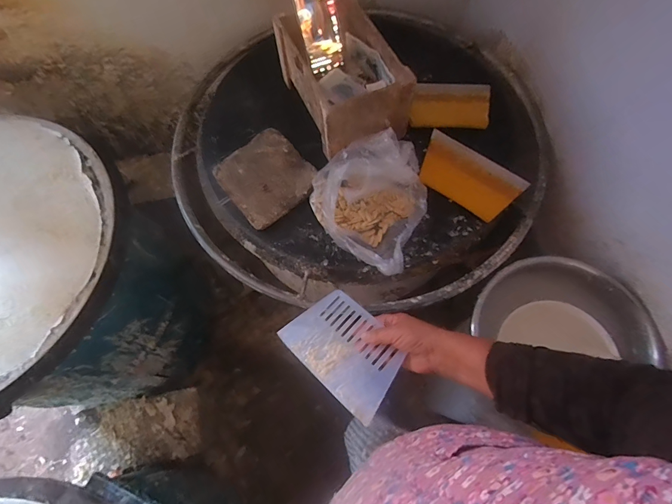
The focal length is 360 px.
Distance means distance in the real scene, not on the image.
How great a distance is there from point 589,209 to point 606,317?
0.663ft

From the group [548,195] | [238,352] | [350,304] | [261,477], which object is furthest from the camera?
[238,352]

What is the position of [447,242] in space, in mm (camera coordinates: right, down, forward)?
(197, -17, 635)

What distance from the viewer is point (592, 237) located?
2.303 feet

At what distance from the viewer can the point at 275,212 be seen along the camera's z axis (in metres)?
0.640

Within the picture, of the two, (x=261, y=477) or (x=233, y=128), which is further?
(x=261, y=477)

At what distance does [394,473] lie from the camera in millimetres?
326

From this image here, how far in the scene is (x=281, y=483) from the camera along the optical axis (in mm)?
1175

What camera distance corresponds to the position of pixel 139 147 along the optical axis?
48.93 inches

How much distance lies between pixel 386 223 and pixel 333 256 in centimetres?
11.2

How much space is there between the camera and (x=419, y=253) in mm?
625

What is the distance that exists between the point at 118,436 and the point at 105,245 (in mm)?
728

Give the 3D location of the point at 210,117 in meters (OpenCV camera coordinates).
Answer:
(-0.254, -0.271, 0.724)

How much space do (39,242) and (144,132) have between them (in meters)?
0.664

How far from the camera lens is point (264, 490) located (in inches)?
45.35

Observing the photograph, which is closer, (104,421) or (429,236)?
(429,236)

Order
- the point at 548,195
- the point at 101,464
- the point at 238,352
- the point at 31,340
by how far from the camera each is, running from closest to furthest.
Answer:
the point at 31,340
the point at 548,195
the point at 101,464
the point at 238,352

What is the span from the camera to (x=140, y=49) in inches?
36.70

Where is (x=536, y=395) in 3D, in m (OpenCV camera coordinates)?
(0.207, 0.148, 0.369)

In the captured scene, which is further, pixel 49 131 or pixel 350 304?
pixel 49 131

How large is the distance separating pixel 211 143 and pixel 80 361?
1.790 ft

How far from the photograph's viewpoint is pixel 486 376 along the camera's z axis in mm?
413

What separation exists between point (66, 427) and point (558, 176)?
168.3 centimetres
